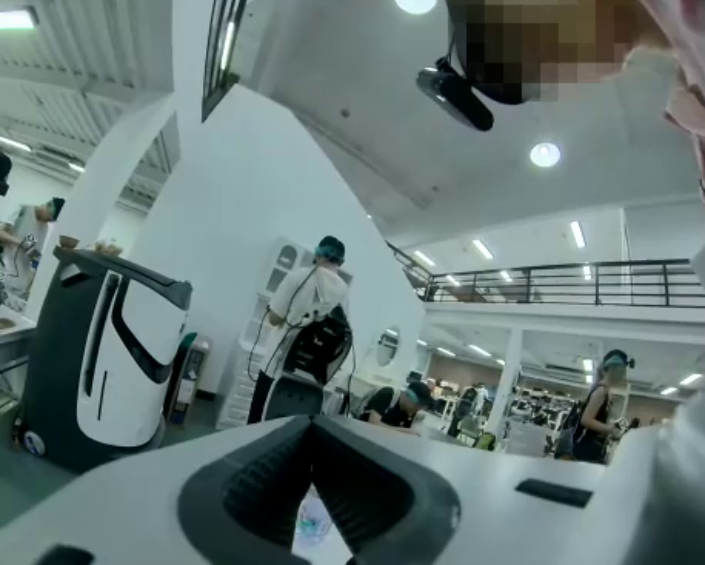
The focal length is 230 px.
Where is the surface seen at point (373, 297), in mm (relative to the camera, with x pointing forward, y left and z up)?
(3104, -278, -201)

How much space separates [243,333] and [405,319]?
235.7cm

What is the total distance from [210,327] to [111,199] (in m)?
1.411

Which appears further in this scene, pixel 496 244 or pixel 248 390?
pixel 496 244

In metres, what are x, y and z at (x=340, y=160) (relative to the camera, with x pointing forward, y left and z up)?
(6.326, 0.240, 3.479)

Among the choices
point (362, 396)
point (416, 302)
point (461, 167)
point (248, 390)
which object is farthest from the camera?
point (461, 167)

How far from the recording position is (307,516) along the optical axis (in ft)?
0.961

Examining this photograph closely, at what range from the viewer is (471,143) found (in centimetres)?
468.5

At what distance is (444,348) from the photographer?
756.9 centimetres

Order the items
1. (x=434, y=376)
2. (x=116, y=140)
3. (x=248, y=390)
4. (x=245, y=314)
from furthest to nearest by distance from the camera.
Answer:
1. (x=434, y=376)
2. (x=245, y=314)
3. (x=248, y=390)
4. (x=116, y=140)

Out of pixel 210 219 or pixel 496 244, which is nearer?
pixel 210 219

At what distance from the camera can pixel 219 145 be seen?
2113mm

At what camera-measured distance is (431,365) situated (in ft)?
25.837

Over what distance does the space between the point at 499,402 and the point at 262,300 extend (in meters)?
4.249

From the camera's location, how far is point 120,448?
0.546 metres

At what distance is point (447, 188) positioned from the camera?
20.320ft

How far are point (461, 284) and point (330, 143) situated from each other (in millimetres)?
5123

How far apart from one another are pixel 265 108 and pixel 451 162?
4598mm

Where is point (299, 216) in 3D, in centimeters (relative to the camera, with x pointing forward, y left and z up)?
(257.5, 58.9, 76.8)

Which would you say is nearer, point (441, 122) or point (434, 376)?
point (441, 122)

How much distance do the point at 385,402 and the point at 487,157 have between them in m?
5.660

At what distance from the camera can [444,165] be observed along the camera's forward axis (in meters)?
5.531

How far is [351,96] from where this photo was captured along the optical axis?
442.5 centimetres
